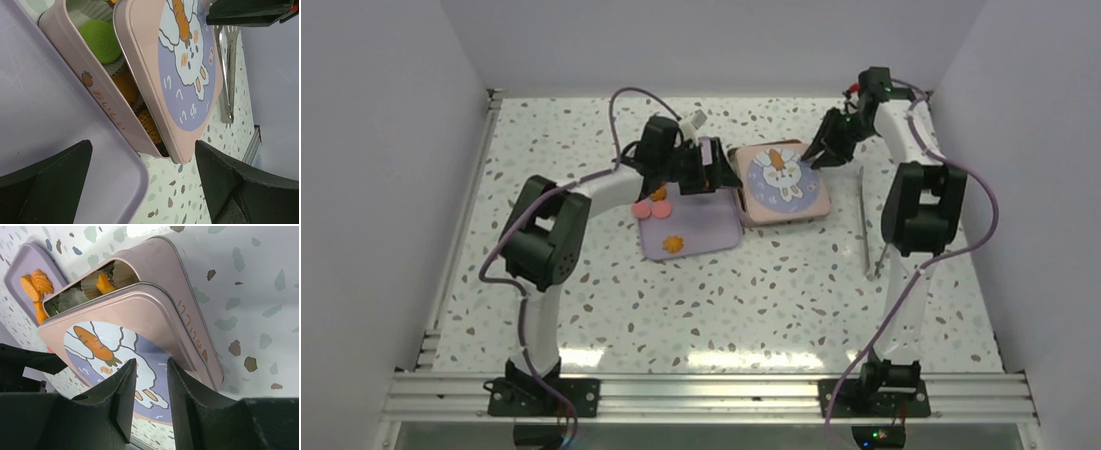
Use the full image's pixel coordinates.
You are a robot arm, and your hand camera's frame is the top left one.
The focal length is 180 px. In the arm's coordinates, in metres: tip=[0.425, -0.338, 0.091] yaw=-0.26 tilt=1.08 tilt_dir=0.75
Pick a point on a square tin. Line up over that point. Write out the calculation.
Square tin: pixel (70, 60)
Spot straight below the gripper: (97, 135)
Offset right in the image: about -0.037 m
Offset up in the image: about 0.071 m
Image right, in the arm's axes = (cos(yaw), sin(yaw)) = (cos(-0.26), sin(-0.26)) = (0.966, -0.257)
Image up, in the arm's axes = (-sin(yaw), cos(yaw)) = (0.257, 0.966)
Move = offset right * image right + offset up * image up = -0.037 * (0.966, -0.257) + 0.071 * (0.257, 0.966) = (-0.017, 0.078) m
New position = tip + move = (0.425, -0.338) + (-0.017, 0.078) = (0.408, -0.260) m
Length of the move = sqrt((-0.017)^2 + 0.078^2) = 0.080 m
Lined up before the move (within 0.02 m)? 0.080 >= 0.02, so no
